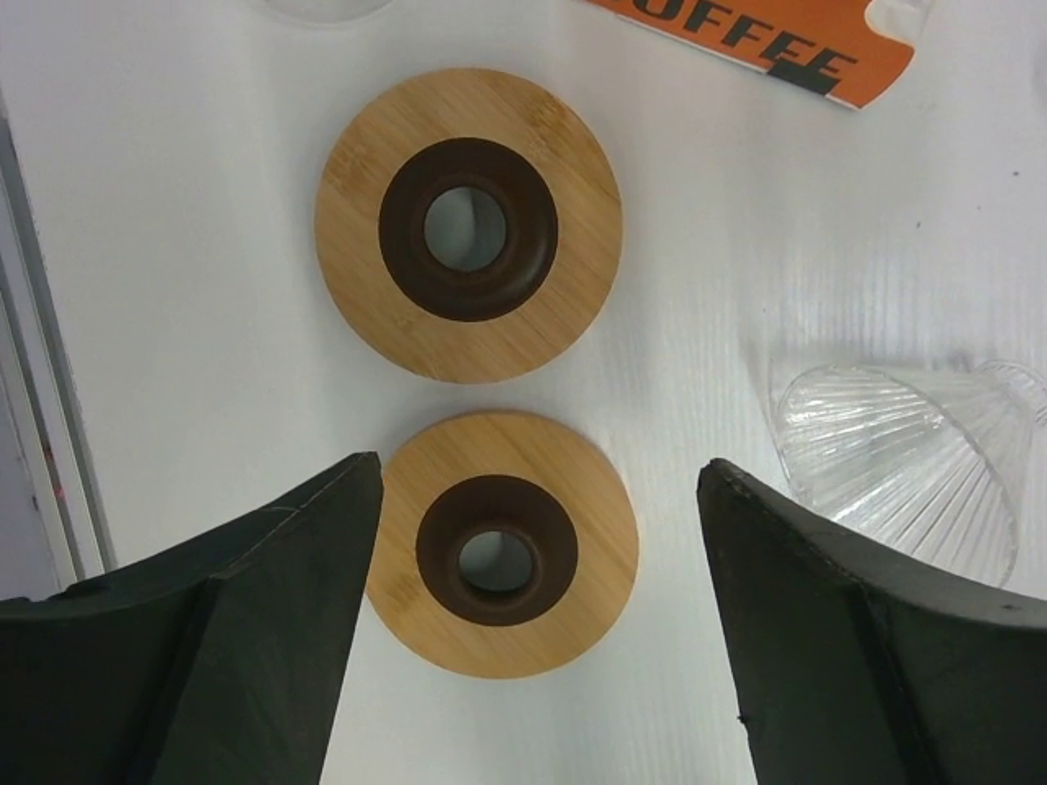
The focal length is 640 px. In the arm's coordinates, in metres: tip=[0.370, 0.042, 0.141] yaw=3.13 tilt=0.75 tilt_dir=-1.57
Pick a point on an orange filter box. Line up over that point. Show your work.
Orange filter box: at (820, 44)
Spot straight below the gripper: (542, 402)
Gap right in the image ~ 0.095 m
Gap up in the image ~ 0.128 m
Image right, in the arm's axes = (cos(yaw), sin(yaw)) = (cos(3.13), sin(3.13)) = (-1.000, 0.012)
Image up, in the arm's axes = (-sin(yaw), cos(yaw)) = (-0.012, -1.000)
Move = gap right * image right + gap up * image up = 0.095 * (-1.000, 0.012) + 0.128 * (-0.012, -1.000) = (-0.097, -0.127) m
Goal = tip + move = (0.370, 0.042) + (-0.097, -0.127) = (0.273, -0.085) m
Length of the move = sqrt((-0.097)**2 + (-0.127)**2) = 0.160 m
Lined up before the move (within 0.02 m)? 0.160 >= 0.02, so no
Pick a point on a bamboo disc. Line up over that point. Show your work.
Bamboo disc: at (481, 130)
Spot straight below the gripper: (542, 402)
Gap right in the image ~ -0.022 m
Gap up in the image ~ 0.107 m
Image right, in the arm's axes = (cos(yaw), sin(yaw)) = (cos(3.13), sin(3.13)) = (-1.000, 0.012)
Image up, in the arm's axes = (-sin(yaw), cos(yaw)) = (-0.012, -1.000)
Move = gap right * image right + gap up * image up = -0.022 * (-1.000, 0.012) + 0.107 * (-0.012, -1.000) = (0.021, -0.107) m
Goal = tip + move = (0.370, 0.042) + (0.021, -0.107) = (0.391, -0.065) m
Length of the move = sqrt(0.021**2 + (-0.107)**2) = 0.109 m
Lined up before the move (within 0.02 m)? 0.109 >= 0.02, so no
